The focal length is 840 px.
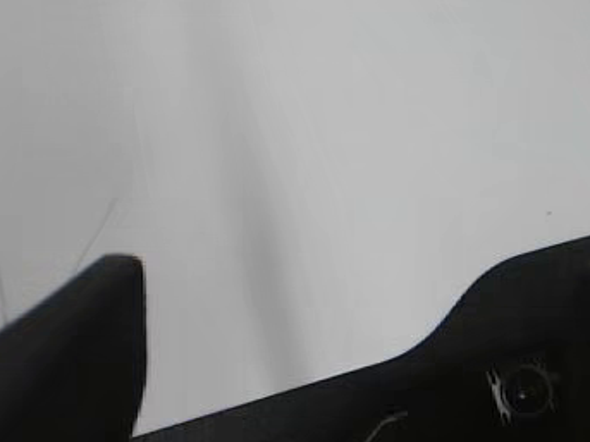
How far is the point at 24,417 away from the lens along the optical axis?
87 mm

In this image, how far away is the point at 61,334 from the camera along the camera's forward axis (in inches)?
3.84

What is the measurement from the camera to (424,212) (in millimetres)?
342

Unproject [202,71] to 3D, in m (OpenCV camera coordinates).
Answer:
(-0.039, -0.062, 0.350)

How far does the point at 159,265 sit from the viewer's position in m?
0.338

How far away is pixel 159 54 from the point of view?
0.351 m

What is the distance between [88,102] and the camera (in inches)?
13.68

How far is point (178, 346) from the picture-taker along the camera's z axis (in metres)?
0.333

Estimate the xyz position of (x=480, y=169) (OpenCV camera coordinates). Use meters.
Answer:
(0.077, -0.021, 0.345)

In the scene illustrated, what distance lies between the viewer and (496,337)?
3.064ft

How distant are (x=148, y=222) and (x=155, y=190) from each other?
0.044ft

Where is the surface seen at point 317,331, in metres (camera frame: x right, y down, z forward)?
(0.009, 0.043, 0.334)

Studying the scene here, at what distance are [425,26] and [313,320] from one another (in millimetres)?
132

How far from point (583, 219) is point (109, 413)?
0.272m

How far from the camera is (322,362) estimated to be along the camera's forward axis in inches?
13.08

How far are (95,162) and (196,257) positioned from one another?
0.056 meters

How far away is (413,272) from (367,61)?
0.091 meters

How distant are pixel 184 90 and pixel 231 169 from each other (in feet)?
0.127
